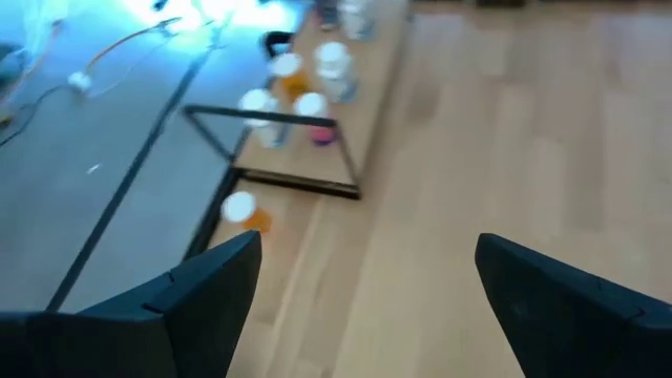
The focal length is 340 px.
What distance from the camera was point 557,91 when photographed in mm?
518

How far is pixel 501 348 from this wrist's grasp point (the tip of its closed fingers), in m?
0.36

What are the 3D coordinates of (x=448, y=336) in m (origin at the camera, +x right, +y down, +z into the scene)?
(0.129, 0.170, 0.397)

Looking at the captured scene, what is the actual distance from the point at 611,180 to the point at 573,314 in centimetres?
48.5

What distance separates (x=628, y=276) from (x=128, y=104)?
2.44 metres

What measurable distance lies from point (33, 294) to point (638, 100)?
228.3cm

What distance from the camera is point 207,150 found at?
174.2 centimetres

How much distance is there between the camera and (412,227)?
1.538ft

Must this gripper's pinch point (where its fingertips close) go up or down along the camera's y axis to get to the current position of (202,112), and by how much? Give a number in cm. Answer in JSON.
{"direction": "up", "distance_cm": 11.3}

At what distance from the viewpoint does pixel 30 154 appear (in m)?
2.07

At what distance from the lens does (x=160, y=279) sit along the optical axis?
73 millimetres

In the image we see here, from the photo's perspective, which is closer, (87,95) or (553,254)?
(553,254)

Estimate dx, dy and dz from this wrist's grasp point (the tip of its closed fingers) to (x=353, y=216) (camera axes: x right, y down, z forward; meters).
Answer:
(0.011, 0.017, 0.385)

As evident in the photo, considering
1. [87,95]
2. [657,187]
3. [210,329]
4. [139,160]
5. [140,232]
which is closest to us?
[210,329]

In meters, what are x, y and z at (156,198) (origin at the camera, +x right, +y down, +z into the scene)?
(-0.906, 0.035, 1.685)

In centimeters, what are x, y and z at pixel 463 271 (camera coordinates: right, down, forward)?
(15.7, 10.0, 42.7)

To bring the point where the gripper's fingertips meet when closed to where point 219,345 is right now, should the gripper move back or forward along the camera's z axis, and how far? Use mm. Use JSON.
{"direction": "back", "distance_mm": 29}

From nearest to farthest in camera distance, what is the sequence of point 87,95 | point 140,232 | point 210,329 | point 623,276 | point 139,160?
point 210,329
point 623,276
point 140,232
point 139,160
point 87,95

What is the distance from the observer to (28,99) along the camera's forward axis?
231.3 cm

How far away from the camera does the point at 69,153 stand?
2.00 m

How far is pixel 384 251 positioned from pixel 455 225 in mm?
101

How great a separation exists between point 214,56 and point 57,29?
152.8 cm

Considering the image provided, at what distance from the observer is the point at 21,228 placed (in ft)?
5.96

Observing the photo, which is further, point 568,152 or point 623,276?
point 568,152

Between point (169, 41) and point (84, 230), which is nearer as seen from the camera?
point (84, 230)

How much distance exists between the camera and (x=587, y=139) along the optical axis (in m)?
0.47

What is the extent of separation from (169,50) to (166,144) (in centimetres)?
79.6
